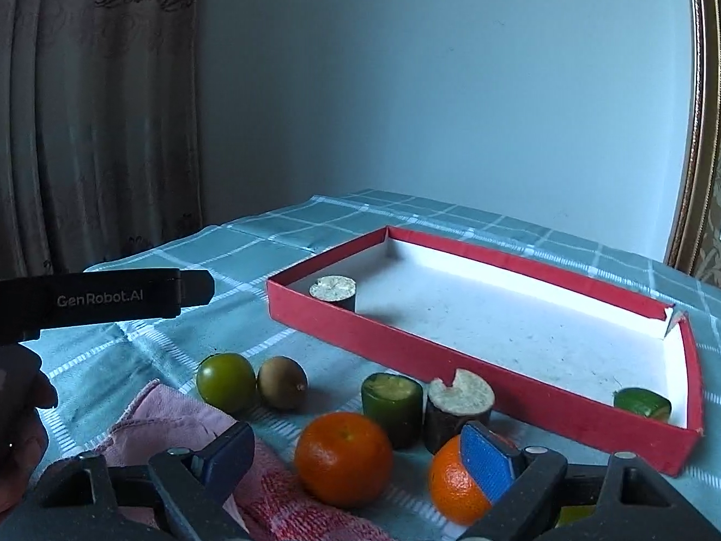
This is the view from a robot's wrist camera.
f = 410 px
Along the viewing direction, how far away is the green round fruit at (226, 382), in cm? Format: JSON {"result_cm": 21.3}
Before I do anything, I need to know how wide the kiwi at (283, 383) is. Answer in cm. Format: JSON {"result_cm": 2.9}
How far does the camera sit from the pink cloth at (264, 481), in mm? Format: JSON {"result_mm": 163}
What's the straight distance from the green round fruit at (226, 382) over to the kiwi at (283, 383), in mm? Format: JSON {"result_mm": 31}
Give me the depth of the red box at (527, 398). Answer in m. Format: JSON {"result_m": 0.215}
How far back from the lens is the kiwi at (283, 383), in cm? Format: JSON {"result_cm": 22.4}
